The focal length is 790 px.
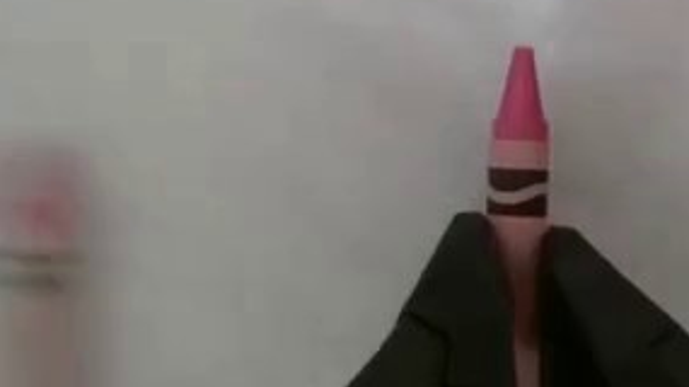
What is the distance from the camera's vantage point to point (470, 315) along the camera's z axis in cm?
7.7

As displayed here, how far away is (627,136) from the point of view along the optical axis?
0.10 meters

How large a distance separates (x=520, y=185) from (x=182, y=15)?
0.191 feet

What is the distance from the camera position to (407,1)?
0.365ft

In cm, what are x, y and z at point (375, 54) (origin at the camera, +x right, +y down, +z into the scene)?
(0.5, -2.0, 11.3)

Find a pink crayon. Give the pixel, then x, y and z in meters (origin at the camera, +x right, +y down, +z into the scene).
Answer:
[516,129], at (0.022, -0.008, 0.097)

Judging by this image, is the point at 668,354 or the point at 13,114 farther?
the point at 13,114

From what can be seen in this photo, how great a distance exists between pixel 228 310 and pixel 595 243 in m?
0.06

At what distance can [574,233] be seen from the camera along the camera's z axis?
0.10m

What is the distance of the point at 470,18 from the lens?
109 mm

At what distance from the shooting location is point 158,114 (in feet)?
0.40

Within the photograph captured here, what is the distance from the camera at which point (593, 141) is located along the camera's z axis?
10.5 centimetres

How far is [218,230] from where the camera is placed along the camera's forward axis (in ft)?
0.40

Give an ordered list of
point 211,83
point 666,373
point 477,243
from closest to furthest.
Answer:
1. point 666,373
2. point 477,243
3. point 211,83

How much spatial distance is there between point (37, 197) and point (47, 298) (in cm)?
1.6

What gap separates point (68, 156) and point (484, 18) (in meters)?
0.07

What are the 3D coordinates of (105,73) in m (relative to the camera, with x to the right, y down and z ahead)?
(-0.036, -0.019, 0.125)

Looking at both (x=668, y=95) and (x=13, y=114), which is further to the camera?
(x=13, y=114)
